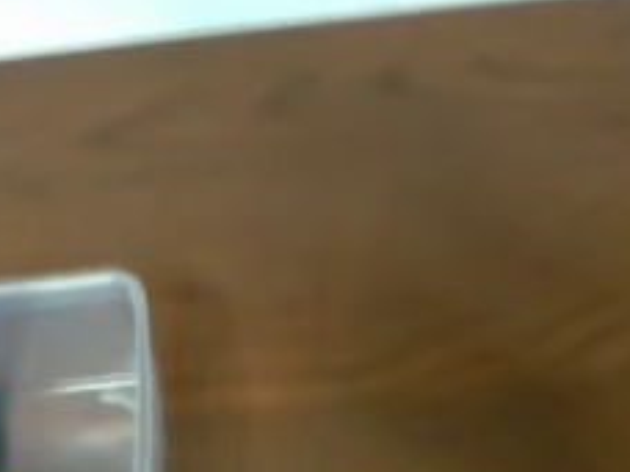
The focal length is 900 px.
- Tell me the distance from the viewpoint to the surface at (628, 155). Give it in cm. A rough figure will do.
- 64 cm
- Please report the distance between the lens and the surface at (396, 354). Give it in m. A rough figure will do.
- 0.55 m
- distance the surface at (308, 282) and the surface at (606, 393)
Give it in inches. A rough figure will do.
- 8 in
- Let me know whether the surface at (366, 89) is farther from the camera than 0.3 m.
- Yes
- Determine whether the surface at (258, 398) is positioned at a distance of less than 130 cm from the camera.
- Yes
